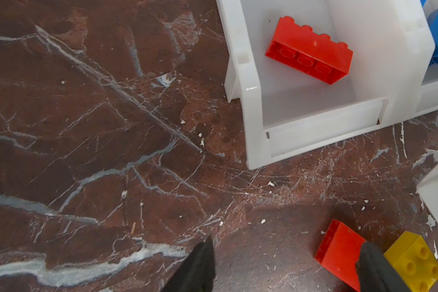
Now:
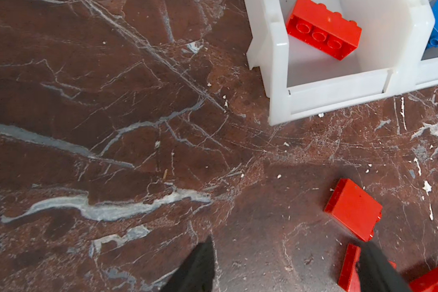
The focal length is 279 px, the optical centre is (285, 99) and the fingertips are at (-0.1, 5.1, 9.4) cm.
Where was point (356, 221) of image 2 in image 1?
[350, 269]
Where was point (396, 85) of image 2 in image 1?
[393, 115]
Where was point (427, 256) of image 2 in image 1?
out of view
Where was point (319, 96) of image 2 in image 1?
[304, 135]
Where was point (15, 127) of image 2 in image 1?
out of view
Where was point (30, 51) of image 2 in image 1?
out of view
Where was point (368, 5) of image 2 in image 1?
[360, 25]
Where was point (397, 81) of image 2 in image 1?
[395, 111]
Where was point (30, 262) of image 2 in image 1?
out of view
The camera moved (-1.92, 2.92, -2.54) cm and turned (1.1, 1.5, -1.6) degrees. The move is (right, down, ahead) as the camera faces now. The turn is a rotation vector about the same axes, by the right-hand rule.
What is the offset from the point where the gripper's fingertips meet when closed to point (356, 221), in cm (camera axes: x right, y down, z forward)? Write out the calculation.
Match in image 1: (350, 269)
Lens distortion: small
Corrected for the turn = (350, 269) rotated by (-1.1, -1.5, 1.6) degrees = (338, 277)
Parallax in y = 277 - 221 = 56 px
Pixels from centre = 277 - 99 = 178 px
Depth = (focal length × move down - pixels from centre × move ahead) / parallax = (279 × 2.92 - 178 × (-2.54)) / 56 = (814.68 - (-452.12)) / 56 = 1266.8 / 56 = 22.6 cm
Right of the camera ≈ 5.8 cm
Down from the camera ≈ 9.3 cm
Offset = (right, down, depth) - fingertips = (5.8, 9.3, 22.6) - (-0.1, 5.1, 9.4) = (5.9, 4.2, 13.2) cm
Would the fingertips close on that exact spot? no
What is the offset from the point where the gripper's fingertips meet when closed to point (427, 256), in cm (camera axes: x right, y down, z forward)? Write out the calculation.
Match in image 1: out of view, so can't triangulate
Depth ≈ 25.8 cm
Right of the camera ≈ 13.1 cm
Down from the camera ≈ 13.6 cm
Offset = (right, down, depth) - fingertips = (13.1, 13.6, 25.8) - (-0.1, 5.1, 9.4) = (13.2, 8.5, 16.4) cm
Would the fingertips close on that exact spot? no
